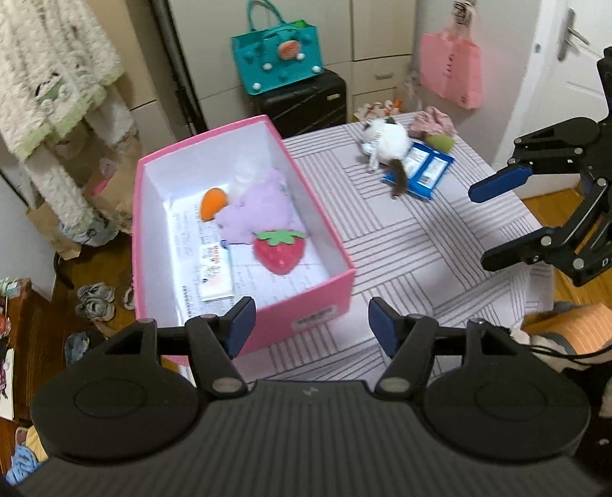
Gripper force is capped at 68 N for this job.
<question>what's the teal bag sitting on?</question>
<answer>The teal bag is on top of a black case.</answer>
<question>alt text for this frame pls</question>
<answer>Wrist view of a robot gripper above a patterned table with an open box and plush items in a cluttered room.</answer>
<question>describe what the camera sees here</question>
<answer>A black gripper is over a table with a striped cover, where an open pink-edged box holds a strawberry-shaped item and other soft-looking things, with bags, shoes and hanging clothes around the room.</answer>
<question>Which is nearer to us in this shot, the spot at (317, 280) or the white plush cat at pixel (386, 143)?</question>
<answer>spot at (317, 280)</answer>
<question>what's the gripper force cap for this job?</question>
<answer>The gripper force cap is 68 N.</answer>
